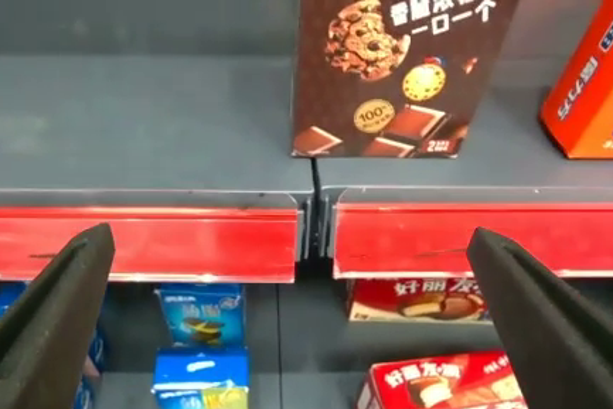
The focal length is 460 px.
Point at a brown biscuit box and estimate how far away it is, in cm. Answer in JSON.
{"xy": [397, 55], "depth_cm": 20.6}
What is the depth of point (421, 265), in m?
0.24
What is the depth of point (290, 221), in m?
0.23
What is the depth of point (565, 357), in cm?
8.4
